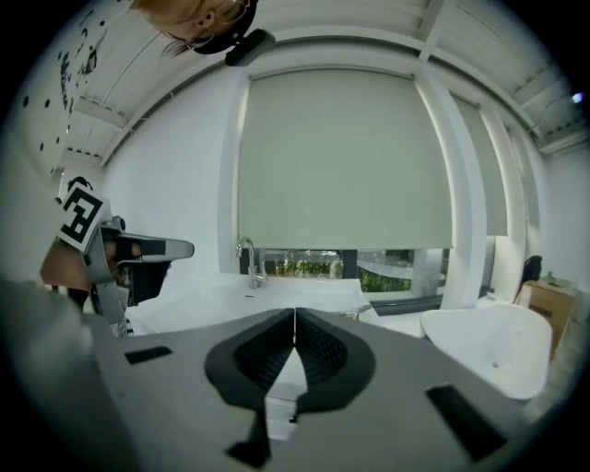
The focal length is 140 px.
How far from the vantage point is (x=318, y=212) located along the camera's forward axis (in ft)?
2.684

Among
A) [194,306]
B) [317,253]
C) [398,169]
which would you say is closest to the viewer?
[194,306]

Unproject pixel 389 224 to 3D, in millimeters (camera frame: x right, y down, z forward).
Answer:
(567, -96, 749)

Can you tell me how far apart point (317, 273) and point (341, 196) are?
26.39 inches

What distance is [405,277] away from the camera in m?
1.196

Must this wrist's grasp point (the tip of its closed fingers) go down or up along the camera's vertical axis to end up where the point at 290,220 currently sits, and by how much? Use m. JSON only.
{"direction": "up", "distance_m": 0.173}

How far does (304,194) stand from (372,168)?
463 mm

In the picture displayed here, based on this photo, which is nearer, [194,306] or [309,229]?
[194,306]

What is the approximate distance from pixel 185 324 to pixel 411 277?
1.823 m

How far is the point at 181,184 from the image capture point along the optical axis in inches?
29.87

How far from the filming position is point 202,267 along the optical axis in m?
0.761

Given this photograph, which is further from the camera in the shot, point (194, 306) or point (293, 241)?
point (293, 241)

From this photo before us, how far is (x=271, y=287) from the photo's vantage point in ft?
2.145

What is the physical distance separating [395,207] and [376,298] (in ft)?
2.820

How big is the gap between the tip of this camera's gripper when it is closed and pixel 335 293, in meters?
0.559

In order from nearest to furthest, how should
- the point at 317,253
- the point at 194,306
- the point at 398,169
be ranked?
the point at 194,306
the point at 398,169
the point at 317,253

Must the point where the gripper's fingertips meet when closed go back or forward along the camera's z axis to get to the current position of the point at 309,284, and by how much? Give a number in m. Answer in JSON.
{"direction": "forward", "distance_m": 0.548}

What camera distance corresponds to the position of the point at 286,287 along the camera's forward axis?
0.652 metres

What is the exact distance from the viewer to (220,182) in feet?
2.428

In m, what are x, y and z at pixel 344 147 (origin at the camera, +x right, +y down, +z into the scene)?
(0.307, -0.586, 0.761)

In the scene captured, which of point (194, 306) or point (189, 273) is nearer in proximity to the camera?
point (194, 306)

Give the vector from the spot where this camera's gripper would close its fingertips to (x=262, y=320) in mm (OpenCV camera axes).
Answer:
(-15, 0, -23)

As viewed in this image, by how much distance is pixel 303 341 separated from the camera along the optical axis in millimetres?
92

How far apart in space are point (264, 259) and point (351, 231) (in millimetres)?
802

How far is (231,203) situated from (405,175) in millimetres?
1145

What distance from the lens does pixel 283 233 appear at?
86.2cm

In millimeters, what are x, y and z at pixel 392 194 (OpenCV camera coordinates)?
(592, -279, 733)
